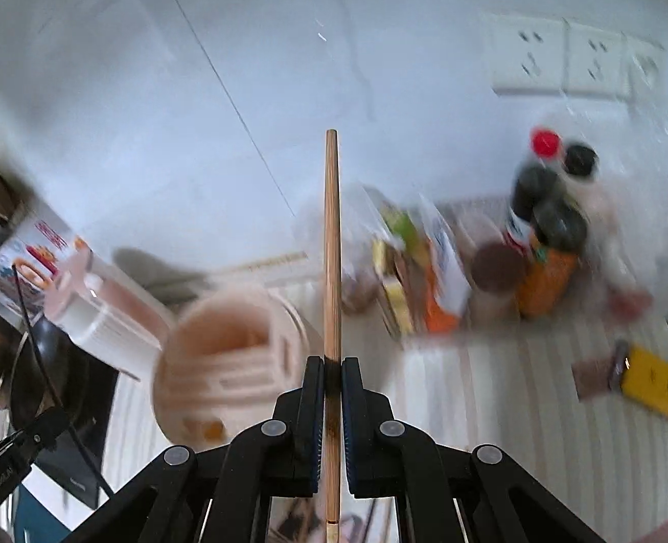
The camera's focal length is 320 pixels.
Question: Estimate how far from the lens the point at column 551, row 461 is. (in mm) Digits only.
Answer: 258

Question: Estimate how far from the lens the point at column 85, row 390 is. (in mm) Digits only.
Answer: 468

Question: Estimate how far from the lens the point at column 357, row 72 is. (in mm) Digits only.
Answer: 273

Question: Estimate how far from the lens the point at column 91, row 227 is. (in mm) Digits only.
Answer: 445

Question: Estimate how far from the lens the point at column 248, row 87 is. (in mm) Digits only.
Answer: 286

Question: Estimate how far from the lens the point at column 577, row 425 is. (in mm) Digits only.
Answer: 269

